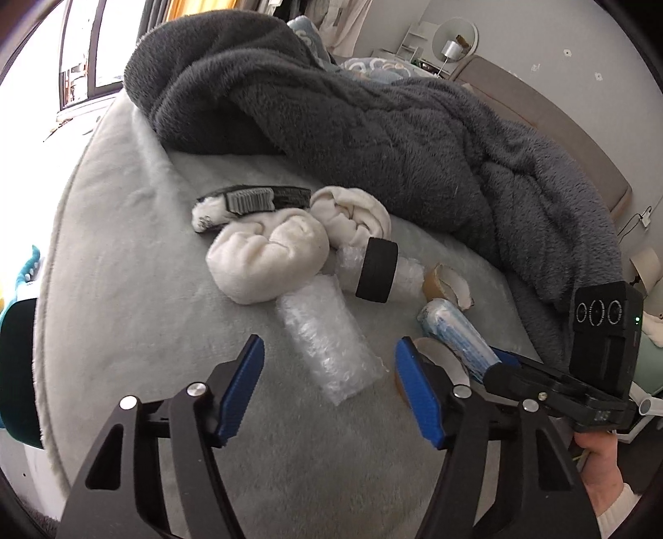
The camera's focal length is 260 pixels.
(1) Which has the lower depth value, the surface at (x=318, y=277) or the dark fleece blanket seen at (x=373, y=125)?
Solution: The surface at (x=318, y=277)
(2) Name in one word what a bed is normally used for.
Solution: Sleeping
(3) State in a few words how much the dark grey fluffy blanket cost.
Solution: Can't tell from the photo.
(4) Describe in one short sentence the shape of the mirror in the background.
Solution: The mirror is round.
